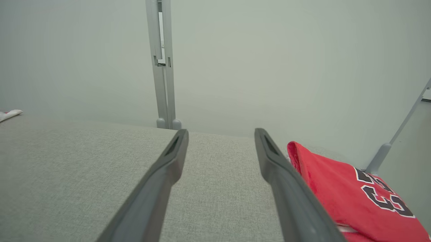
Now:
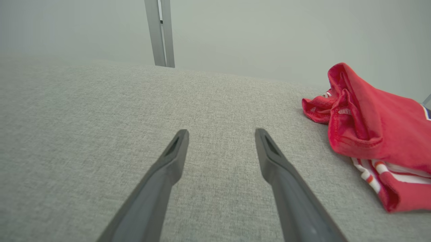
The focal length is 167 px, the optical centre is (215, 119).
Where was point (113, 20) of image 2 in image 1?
[125, 83]
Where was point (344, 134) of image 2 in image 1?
hidden
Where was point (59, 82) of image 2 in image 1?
[95, 155]
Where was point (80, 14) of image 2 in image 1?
[97, 78]
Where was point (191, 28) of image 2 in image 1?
[190, 90]
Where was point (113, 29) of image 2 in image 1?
[125, 90]
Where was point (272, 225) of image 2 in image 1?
out of view
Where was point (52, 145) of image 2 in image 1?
[105, 212]
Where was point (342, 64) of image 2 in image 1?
[294, 142]
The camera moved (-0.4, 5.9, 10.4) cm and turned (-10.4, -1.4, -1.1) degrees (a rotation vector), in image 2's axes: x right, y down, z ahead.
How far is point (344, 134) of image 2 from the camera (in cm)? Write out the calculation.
Same point in image 1: hidden, so can't triangulate
Depth ≈ 16.2 cm
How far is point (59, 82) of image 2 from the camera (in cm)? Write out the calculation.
Same point in image 1: (95, 155)
Lens distortion: too large to triangulate
Depth ≈ 22.6 cm
